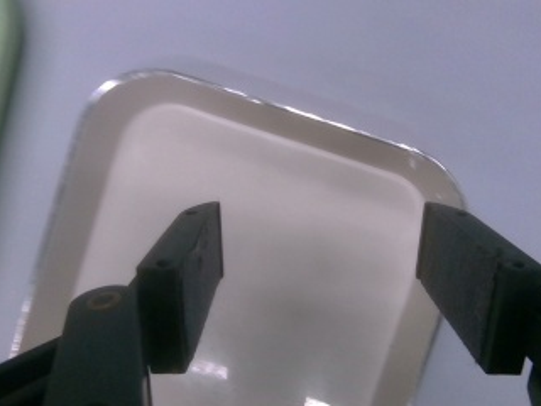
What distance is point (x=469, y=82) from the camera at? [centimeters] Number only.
14.9
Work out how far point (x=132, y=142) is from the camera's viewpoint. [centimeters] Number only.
15.7
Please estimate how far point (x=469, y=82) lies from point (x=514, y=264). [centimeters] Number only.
10.8
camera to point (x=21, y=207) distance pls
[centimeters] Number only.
16.2
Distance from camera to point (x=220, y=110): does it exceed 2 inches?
Yes
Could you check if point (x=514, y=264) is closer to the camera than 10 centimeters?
Yes
